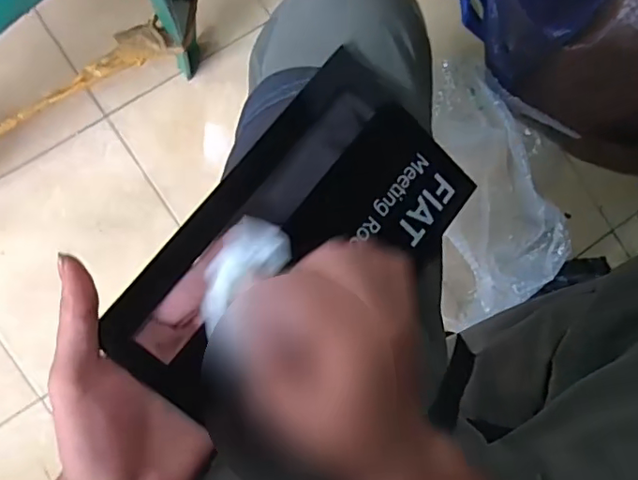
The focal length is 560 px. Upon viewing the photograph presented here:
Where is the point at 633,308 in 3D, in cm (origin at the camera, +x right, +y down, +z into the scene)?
(25.4, 5.6, 44.6)

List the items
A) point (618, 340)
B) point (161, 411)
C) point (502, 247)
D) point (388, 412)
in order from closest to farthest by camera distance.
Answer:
point (388, 412)
point (161, 411)
point (618, 340)
point (502, 247)

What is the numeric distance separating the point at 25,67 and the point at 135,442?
73.4cm

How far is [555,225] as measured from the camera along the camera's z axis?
33.15 inches

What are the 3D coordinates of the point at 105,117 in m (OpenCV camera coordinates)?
(-0.315, -0.180, 0.826)

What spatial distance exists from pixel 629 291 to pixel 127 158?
680 mm

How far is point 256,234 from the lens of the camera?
0.317 metres

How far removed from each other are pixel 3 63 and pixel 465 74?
693mm

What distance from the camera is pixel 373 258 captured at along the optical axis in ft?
0.958

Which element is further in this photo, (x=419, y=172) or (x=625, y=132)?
(x=625, y=132)

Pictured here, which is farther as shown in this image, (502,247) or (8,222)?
(502,247)

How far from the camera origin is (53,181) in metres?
0.804

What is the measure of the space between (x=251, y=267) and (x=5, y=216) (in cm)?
63.5

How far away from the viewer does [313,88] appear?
13.29 inches

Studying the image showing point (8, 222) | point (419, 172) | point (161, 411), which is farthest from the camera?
point (8, 222)

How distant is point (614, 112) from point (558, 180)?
0.453ft

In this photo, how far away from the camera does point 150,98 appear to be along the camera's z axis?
0.840 meters

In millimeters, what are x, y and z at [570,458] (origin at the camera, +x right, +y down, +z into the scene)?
(173, 150, 381)

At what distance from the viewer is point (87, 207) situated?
2.694 feet

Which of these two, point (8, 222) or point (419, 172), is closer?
point (419, 172)

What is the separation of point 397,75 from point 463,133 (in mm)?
539

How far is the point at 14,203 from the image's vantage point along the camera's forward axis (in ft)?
2.612

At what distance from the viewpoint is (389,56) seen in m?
0.354
